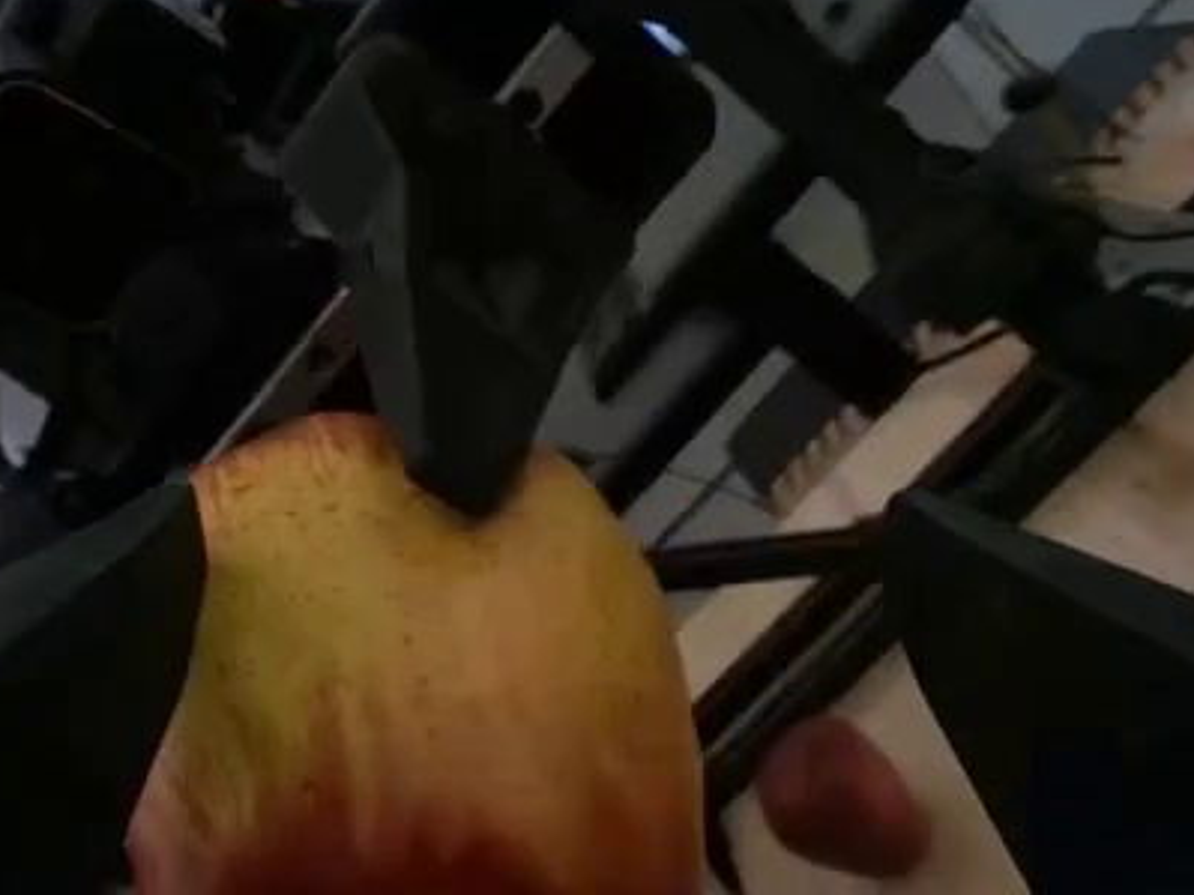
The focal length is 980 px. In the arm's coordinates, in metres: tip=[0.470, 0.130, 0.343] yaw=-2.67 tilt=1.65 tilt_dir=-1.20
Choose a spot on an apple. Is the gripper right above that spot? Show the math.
Apple: pixel (423, 657)
Spot straight below the gripper: (555, 529)
Gap right in the picture ≈ -0.018 m
Gap up in the picture ≈ -0.008 m
Picture right, in the arm's axes = (cos(yaw), sin(yaw)) = (cos(-2.67), sin(-2.67)) = (-0.891, -0.454)
Picture up, in the arm's axes = (-sin(yaw), cos(yaw)) = (0.454, -0.891)
Move = gap right × picture right + gap up × picture up = -0.018 × (-0.891, -0.454) + (-0.008) × (0.454, -0.891) = (0.012, 0.015) m
Target = tip + move = (0.470, 0.130) + (0.012, 0.015) = (0.482, 0.145) m
Distance to move = √(0.012² + 0.015²) = 0.019 m
Lined up (within 0.02 m)? 0.019 < 0.02, so yes
